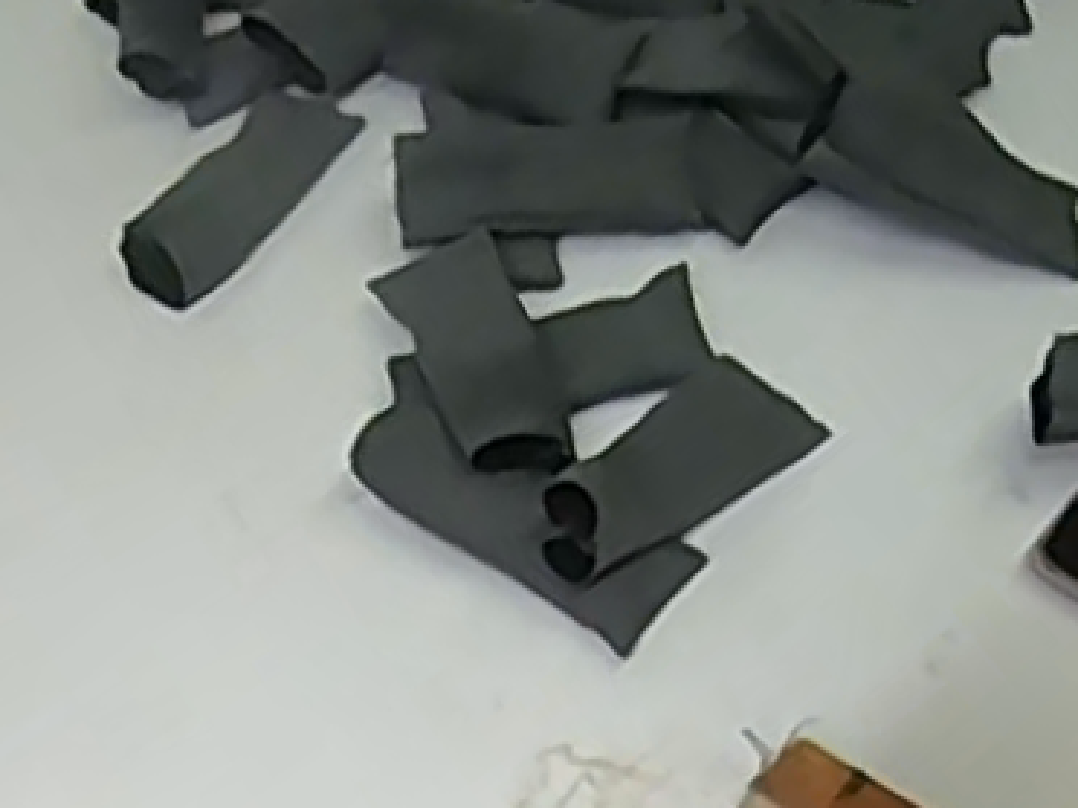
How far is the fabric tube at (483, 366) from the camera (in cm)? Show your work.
Edges: (429, 251), (545, 472)
Real size ≈ 7.8 cm
Size in pixels = √((545 − 429)² + (472 − 251)²) = 250 px
Focal length ≈ 1690 px
Distance from the camera = focal length × real size / size in pixels = 1690 × 7.8 / 250 = 52.7 cm
